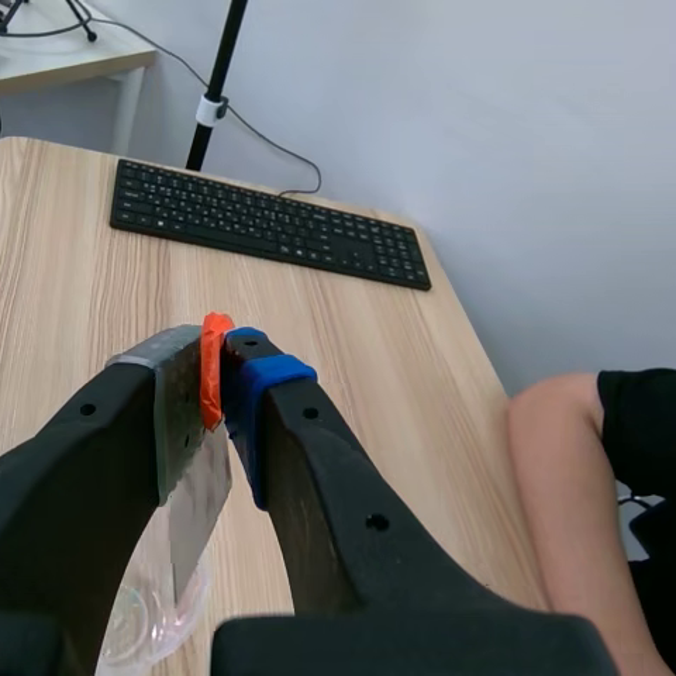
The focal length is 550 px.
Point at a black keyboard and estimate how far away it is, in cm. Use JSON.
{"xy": [162, 203], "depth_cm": 64.0}
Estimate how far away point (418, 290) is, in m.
0.720
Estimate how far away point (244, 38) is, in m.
0.831
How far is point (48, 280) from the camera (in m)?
0.526
